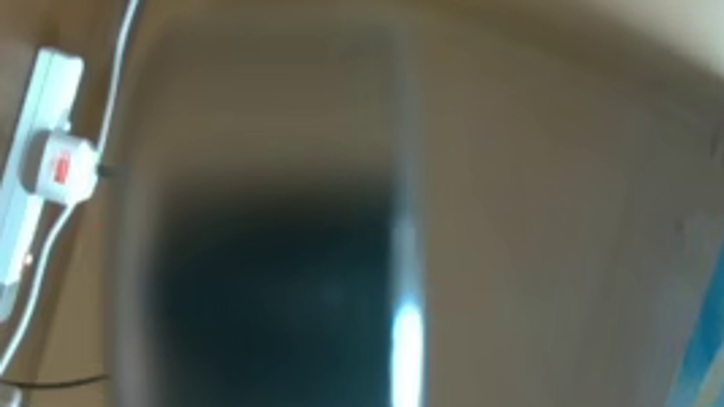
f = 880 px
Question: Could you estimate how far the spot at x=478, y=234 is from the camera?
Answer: 1104 mm

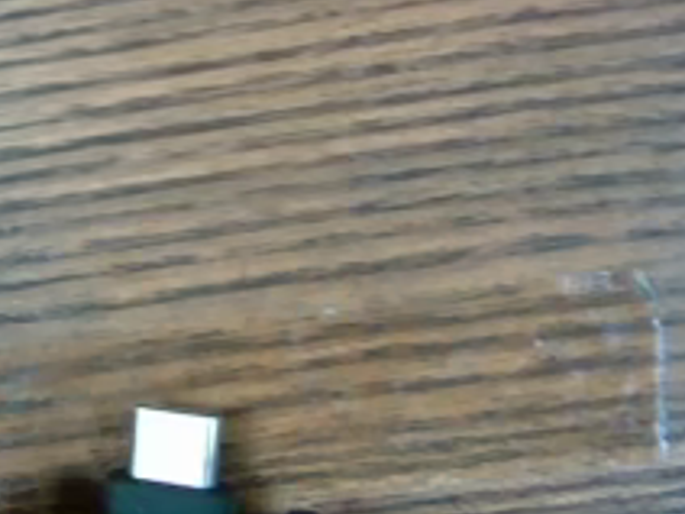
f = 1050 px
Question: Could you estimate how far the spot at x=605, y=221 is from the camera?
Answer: 106 mm

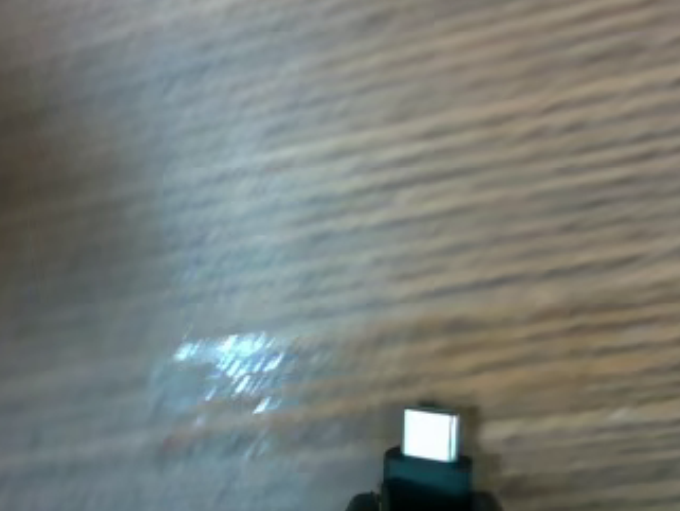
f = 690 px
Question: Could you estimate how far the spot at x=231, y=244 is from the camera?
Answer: 103 mm

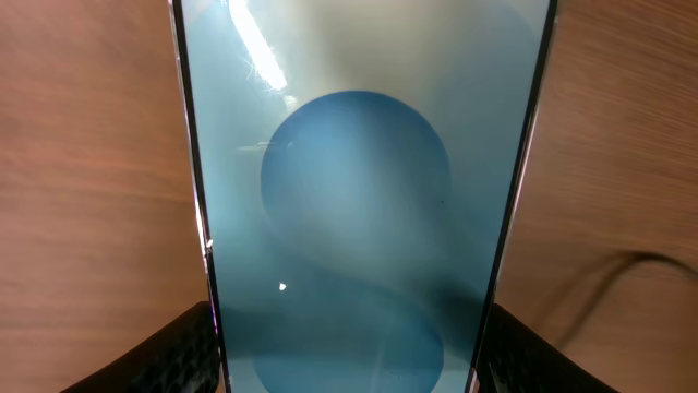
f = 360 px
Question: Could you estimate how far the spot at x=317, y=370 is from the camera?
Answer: 98 mm

